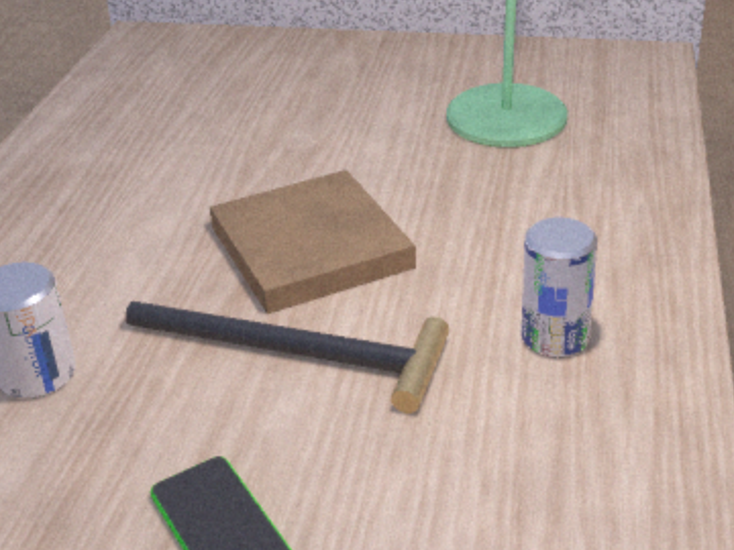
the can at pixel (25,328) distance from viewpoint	998 millimeters
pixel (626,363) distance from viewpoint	1048 millimeters
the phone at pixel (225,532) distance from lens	895 millimeters
